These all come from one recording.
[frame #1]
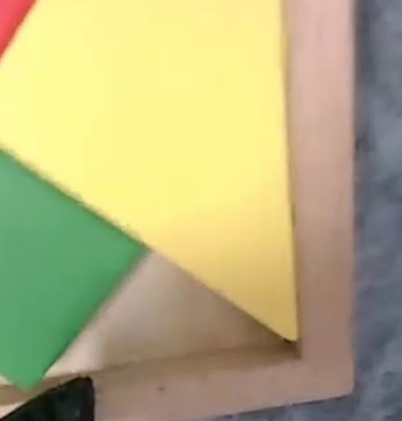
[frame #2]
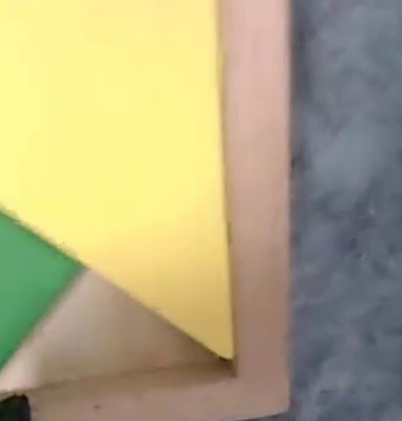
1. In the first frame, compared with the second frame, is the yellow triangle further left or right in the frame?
Right
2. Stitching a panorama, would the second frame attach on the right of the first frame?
Yes
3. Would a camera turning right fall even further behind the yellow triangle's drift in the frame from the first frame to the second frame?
Yes
